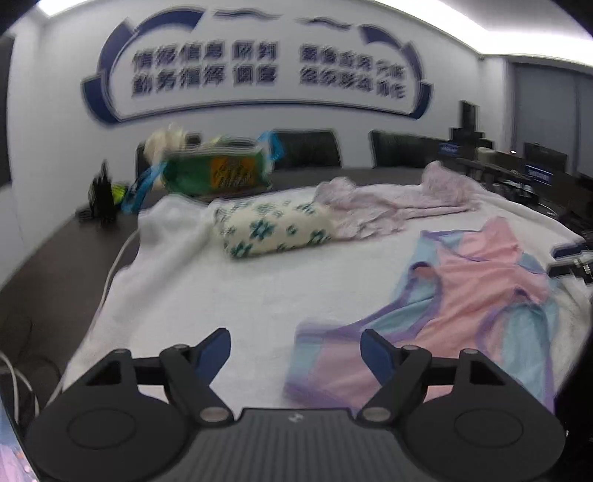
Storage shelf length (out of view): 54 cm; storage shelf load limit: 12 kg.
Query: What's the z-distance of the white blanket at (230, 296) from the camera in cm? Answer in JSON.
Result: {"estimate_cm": 31.0}
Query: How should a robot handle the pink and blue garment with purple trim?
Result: It should pinch the fabric gently by an edge and lift it slowly to avoid stretching or snagging it.
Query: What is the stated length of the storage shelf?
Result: The stated length of the storage shelf is 54 cm.
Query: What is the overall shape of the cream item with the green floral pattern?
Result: Roughly rectangular and elongated.
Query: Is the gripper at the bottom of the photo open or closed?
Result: The gripper is open.
